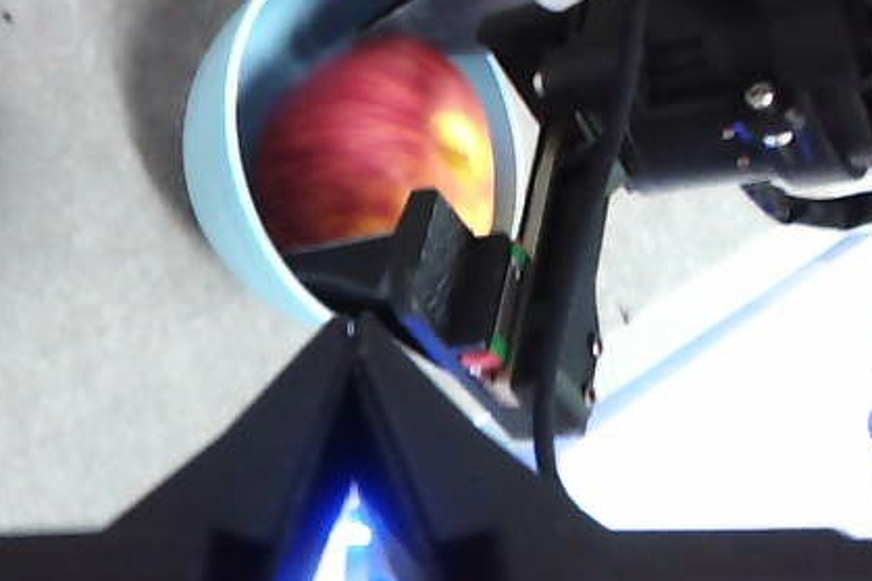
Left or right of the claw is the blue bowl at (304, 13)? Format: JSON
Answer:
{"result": "left"}
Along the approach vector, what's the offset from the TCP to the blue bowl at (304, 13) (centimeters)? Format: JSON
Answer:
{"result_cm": 17.6}
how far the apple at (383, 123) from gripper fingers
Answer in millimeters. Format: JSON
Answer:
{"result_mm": 145}
